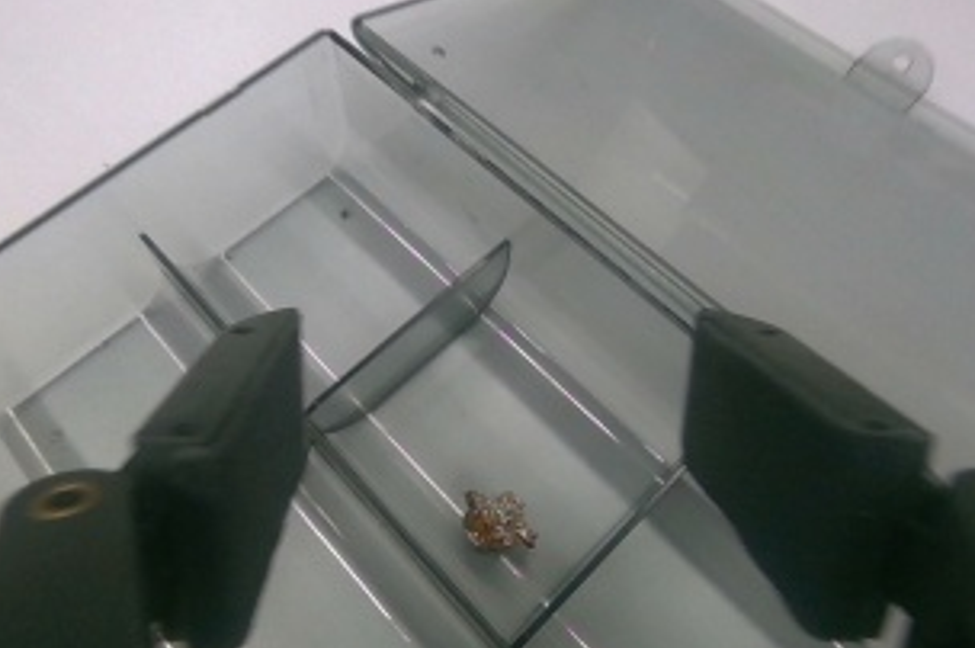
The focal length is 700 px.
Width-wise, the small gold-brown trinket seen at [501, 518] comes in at 14 mm.
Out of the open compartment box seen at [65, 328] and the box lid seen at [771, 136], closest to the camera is the open compartment box.
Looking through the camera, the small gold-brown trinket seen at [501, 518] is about 150 mm away.
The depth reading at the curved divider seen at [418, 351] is 161 mm.
